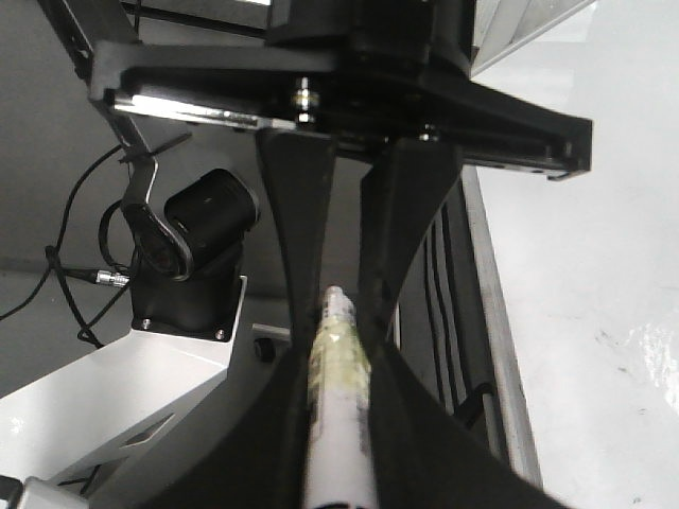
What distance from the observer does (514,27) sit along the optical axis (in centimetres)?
74.5

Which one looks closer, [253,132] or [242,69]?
[242,69]

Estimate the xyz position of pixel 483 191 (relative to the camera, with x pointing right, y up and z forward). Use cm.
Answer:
(15.8, 5.9, 58.9)

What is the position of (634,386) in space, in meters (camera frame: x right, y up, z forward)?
(0.201, -0.099, 0.361)

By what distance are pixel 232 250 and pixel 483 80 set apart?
0.465 meters

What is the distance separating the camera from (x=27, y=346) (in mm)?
1126

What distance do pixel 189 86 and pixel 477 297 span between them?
16.28 inches

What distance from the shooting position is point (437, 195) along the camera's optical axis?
15.0cm

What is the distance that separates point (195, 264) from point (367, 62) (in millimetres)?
299

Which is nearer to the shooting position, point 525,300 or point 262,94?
point 262,94

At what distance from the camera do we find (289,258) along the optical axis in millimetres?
140

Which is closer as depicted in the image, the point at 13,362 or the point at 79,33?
the point at 79,33

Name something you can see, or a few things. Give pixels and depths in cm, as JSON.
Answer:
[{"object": "taped marker", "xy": [340, 425], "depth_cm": 8.7}]

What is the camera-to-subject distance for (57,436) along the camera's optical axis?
46.0 centimetres

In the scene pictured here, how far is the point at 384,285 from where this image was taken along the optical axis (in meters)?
0.140

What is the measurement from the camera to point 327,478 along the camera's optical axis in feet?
0.250

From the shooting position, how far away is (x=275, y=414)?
0.276 ft

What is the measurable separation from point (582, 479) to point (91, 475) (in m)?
0.430
